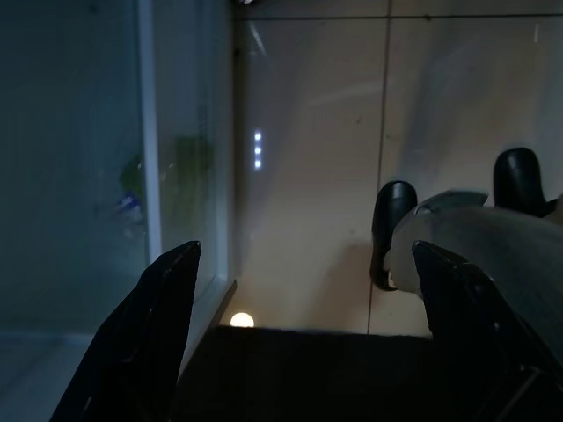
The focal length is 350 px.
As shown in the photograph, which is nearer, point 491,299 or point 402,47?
point 491,299

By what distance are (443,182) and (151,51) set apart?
50.3 centimetres

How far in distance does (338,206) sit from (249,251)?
0.18 meters

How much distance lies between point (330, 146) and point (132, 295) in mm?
550

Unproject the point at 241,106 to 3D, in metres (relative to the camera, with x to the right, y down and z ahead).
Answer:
(-0.065, -0.172, 0.579)

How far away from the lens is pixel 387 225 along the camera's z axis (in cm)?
60.4

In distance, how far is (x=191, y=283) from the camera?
105mm

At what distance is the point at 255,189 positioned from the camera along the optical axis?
2.011ft

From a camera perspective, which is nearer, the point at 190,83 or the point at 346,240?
the point at 190,83

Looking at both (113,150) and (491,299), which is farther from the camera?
(113,150)

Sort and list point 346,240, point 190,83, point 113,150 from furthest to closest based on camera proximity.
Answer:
point 346,240
point 113,150
point 190,83

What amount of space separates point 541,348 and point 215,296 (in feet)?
1.53

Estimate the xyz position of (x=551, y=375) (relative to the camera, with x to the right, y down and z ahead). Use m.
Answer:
(0.050, 0.031, 0.065)

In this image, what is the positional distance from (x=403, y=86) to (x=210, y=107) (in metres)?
0.32

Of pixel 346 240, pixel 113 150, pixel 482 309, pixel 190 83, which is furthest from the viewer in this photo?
pixel 346 240

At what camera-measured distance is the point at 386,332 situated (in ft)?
2.18

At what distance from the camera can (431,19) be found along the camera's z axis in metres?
0.56

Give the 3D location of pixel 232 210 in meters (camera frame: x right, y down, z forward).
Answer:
(-0.082, -0.002, 0.597)

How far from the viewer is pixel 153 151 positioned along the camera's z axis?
0.30 meters

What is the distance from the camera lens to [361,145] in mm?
600

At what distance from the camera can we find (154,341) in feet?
0.24

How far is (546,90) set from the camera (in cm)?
55.3

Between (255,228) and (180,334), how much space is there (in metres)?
0.54
